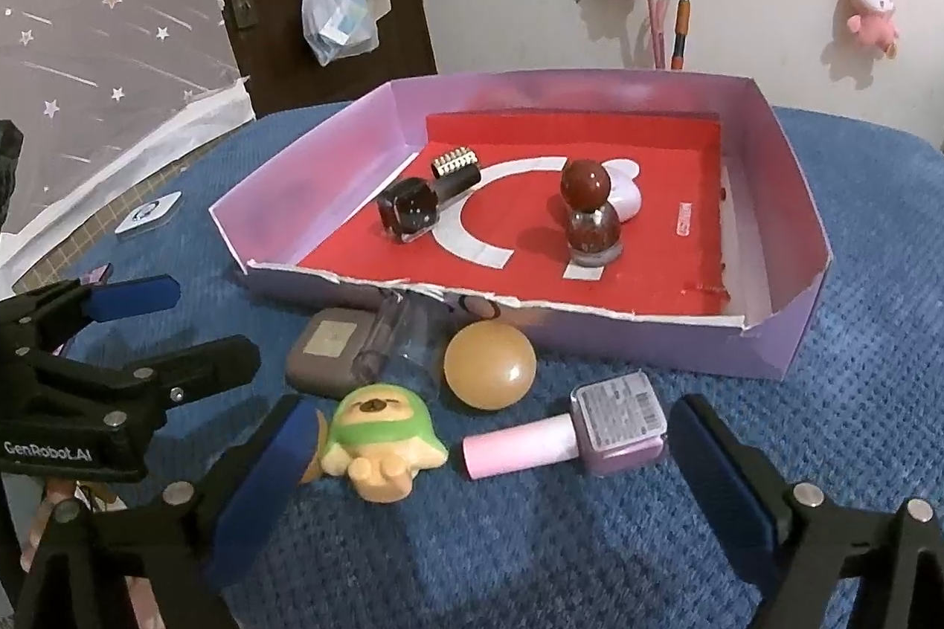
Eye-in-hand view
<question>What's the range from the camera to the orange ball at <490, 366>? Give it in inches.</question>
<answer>7.2 inches.</answer>
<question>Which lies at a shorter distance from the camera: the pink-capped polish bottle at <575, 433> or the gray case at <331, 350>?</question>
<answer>The pink-capped polish bottle.</answer>
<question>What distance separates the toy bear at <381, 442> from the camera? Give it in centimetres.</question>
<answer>14.9 centimetres.</answer>
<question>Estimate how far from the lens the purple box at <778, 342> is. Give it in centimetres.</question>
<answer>15.2 centimetres.</answer>
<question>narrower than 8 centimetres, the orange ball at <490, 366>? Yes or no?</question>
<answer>Yes.</answer>
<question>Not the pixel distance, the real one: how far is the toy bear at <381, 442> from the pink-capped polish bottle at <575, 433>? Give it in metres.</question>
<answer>0.069 metres.</answer>
